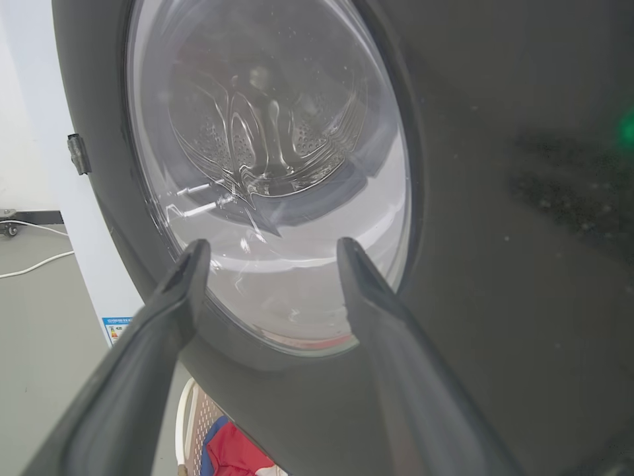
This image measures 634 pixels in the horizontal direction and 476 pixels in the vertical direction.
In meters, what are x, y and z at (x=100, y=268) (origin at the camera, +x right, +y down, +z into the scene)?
(-0.336, 0.049, 0.464)

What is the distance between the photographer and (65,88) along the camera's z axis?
0.309m

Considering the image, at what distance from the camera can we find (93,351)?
0.624m

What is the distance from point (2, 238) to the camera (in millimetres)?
905

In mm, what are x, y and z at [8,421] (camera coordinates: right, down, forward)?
(-535, 324, 488)

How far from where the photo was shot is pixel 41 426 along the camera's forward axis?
490 mm

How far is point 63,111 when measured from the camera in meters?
0.336

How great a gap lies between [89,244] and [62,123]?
0.587 feet

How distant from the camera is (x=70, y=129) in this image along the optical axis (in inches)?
13.61

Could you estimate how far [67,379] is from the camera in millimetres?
566

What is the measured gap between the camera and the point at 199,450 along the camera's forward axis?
44.5 cm

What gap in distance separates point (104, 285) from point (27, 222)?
2.646ft

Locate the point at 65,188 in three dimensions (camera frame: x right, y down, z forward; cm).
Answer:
(-33.4, -6.6, 38.6)

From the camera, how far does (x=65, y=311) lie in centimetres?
70.1
